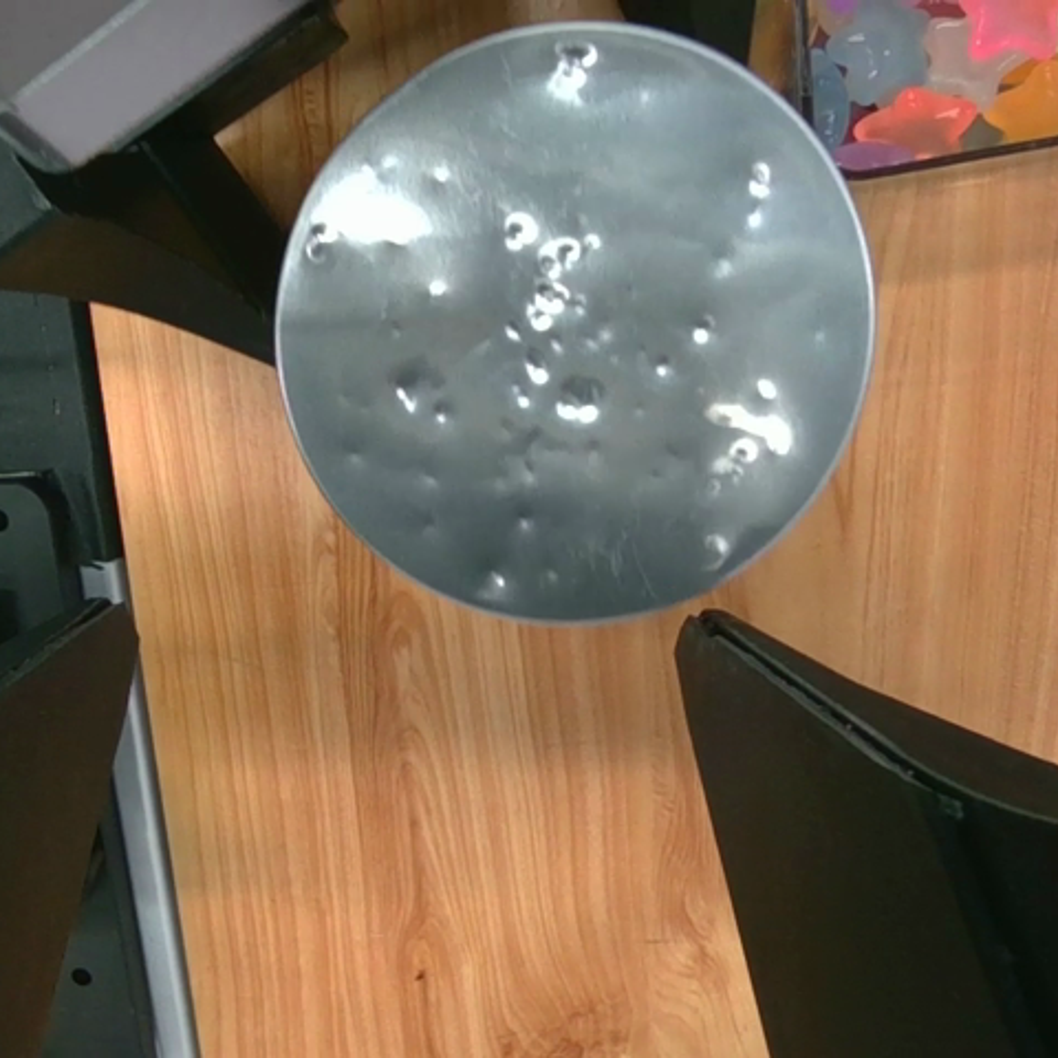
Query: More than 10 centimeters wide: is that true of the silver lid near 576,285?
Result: No
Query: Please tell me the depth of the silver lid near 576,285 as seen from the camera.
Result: 5.2 inches
